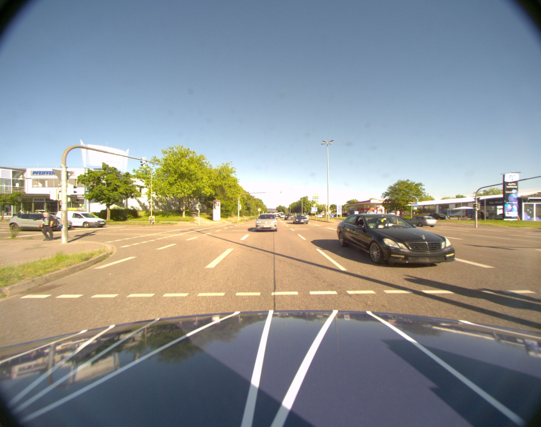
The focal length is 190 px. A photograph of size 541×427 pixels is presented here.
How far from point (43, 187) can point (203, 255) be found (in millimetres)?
55488

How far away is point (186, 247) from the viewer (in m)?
9.83

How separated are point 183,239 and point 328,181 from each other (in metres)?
27.4

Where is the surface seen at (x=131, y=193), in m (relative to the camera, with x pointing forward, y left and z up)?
(32.91, 24.32, 3.76)

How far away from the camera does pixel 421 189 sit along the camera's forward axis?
39592mm

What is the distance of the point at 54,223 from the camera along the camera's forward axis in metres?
11.5

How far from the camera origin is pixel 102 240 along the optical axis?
12703mm

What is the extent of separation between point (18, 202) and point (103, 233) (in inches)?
1209

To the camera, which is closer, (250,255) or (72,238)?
(250,255)

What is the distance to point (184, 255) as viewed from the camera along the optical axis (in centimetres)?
796

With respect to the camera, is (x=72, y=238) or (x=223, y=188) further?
(x=223, y=188)

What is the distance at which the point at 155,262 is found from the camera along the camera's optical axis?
682 centimetres

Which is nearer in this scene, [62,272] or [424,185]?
[62,272]

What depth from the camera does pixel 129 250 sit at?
9.25 meters

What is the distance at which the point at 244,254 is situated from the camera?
786 centimetres

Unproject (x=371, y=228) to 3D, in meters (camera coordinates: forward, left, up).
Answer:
(8.33, -4.37, -0.55)

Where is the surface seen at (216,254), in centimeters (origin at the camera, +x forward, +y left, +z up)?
(805, 235, -164)

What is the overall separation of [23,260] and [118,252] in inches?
109

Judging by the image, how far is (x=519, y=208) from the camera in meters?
31.5

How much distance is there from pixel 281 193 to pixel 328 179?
869 cm

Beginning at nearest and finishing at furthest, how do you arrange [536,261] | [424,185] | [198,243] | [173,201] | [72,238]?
[536,261], [198,243], [72,238], [424,185], [173,201]

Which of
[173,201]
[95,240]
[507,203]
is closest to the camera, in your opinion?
[95,240]

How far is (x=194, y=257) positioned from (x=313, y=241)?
6.41 m
